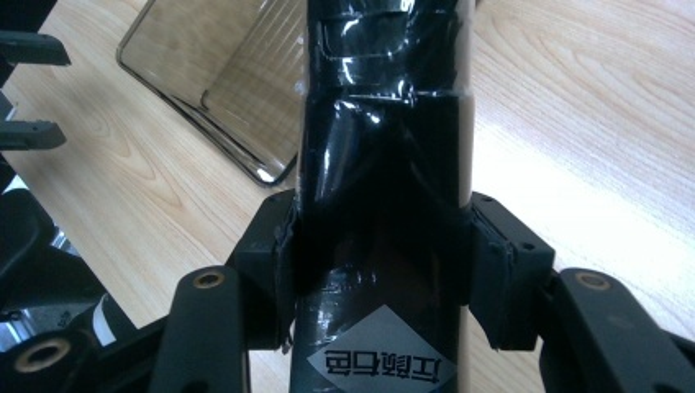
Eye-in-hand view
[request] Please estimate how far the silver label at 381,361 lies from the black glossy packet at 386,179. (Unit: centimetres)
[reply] approximately 4.1 centimetres
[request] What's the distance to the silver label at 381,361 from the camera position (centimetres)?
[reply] approximately 7.9 centimetres
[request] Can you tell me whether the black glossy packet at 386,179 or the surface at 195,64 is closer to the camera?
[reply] the black glossy packet at 386,179
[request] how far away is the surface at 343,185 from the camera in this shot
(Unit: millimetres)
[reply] approximately 77 millimetres
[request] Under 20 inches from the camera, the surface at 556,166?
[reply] yes
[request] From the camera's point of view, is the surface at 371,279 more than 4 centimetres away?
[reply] yes
